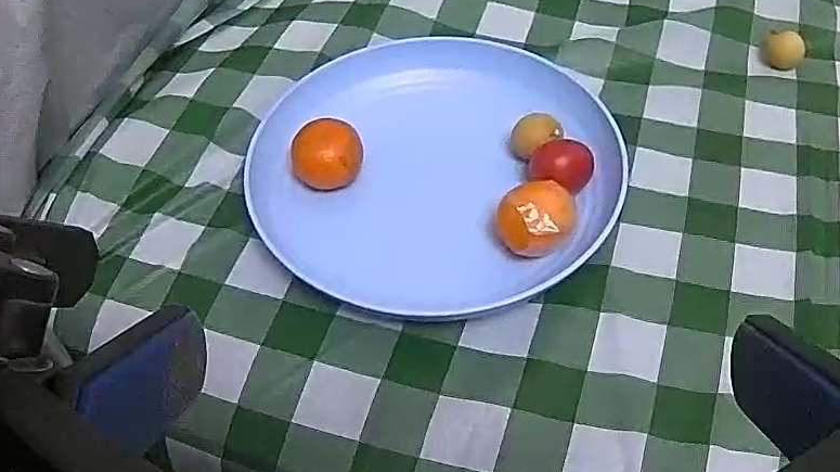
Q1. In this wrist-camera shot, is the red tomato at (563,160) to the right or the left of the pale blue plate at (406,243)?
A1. right

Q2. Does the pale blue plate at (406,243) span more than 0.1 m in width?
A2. yes

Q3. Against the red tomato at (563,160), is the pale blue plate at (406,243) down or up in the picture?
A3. down

